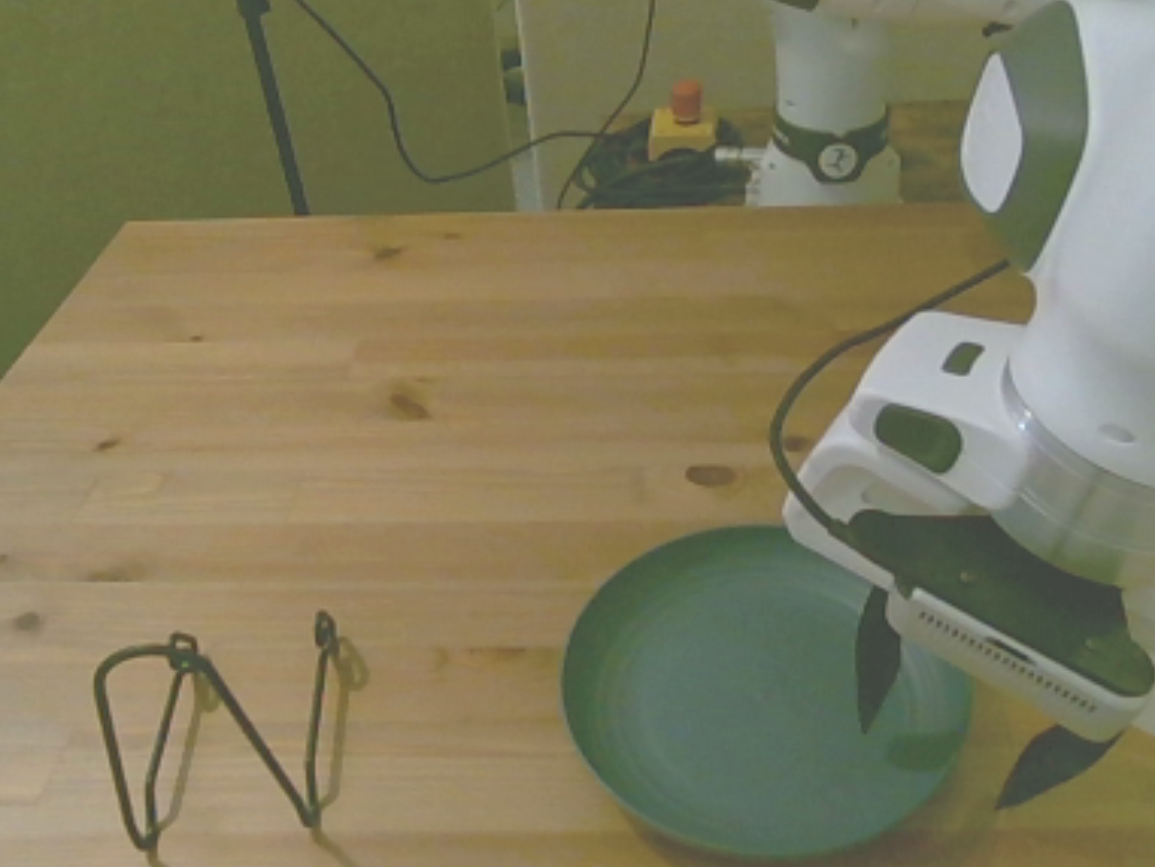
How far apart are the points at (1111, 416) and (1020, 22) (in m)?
0.146
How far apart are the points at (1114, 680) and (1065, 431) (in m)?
0.123
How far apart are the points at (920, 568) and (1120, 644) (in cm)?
7.5
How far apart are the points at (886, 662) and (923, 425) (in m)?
0.144
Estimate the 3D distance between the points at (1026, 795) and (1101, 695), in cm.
8.1
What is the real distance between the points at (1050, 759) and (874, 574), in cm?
10.1
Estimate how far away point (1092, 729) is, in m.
0.455
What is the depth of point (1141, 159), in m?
0.331
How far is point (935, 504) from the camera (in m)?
0.442
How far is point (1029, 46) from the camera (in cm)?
40.0
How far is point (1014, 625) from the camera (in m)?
0.444
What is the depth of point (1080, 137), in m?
0.368
